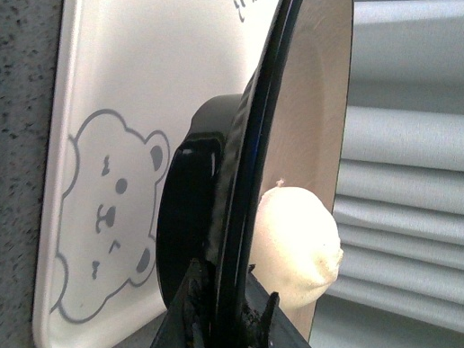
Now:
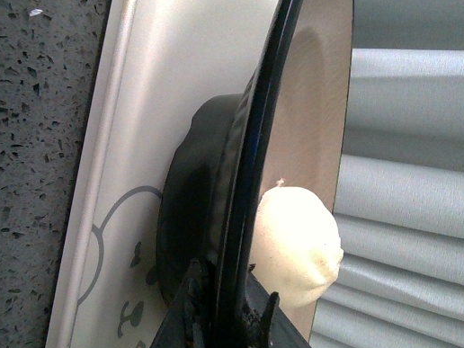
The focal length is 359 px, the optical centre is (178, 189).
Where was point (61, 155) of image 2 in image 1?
[41, 77]
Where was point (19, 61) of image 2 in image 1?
[5, 1]
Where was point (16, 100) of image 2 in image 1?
[5, 31]
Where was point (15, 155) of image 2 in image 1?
[8, 74]
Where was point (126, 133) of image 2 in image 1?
[89, 63]
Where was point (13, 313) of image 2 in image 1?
[16, 198]
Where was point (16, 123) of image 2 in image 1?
[6, 49]
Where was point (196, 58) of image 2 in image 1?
[142, 5]
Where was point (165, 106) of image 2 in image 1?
[119, 44]
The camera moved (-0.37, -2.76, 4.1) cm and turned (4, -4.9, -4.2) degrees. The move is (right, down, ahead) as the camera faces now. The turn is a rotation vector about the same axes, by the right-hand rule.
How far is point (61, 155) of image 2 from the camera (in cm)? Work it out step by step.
Match in image 1: (41, 77)
Lens distortion: small
Corrected for the turn = (41, 77) rotated by (-4, 4.9, 4.2) degrees = (85, 98)
Parallax in y = 98 - 155 = -57 px
Pixels from centre = 98 - 189 = -91 px
Depth = (focal length * move down - pixels from centre * move ahead) / parallax = (359 * (-2.76) - (-91) * 4.1) / (-57) = (-990.84 - (-373.1)) / (-57) = -617.74 / (-57) = 10.8 cm
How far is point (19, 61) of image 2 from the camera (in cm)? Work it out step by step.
Match in image 1: (5, 1)
Lens distortion: small
Corrected for the turn = (5, 1) rotated by (-4, 4.9, 4.2) degrees = (59, 27)
Parallax in x = 59 - 19 = 40 px
Pixels from centre = 59 - 178 = -119 px
Depth = (focal length * move right - pixels from centre * move ahead) / parallax = (359 * (-0.37) - (-119) * 4.1) / 40 = (-132.83 - (-487.9)) / 40 = 355.07 / 40 = 8.9 cm
